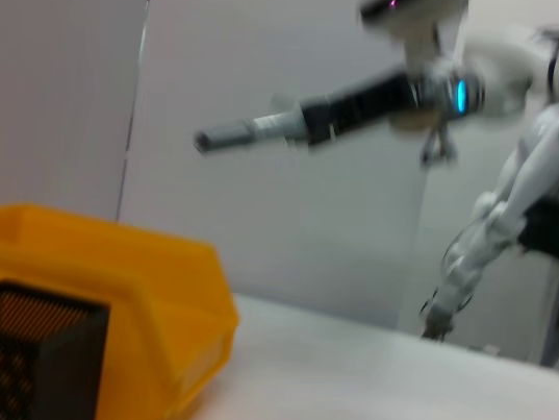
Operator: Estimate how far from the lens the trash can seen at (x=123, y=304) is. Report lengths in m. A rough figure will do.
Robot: approximately 0.42 m
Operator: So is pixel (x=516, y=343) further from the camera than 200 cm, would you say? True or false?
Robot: true
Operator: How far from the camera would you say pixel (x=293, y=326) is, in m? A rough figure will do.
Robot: approximately 0.75 m
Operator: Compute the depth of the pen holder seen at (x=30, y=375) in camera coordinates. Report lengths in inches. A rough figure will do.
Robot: approximately 12 in
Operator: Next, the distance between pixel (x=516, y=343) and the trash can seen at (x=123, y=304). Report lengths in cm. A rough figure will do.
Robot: approximately 238 cm
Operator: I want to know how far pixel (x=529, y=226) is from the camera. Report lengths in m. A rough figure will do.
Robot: approximately 1.93 m
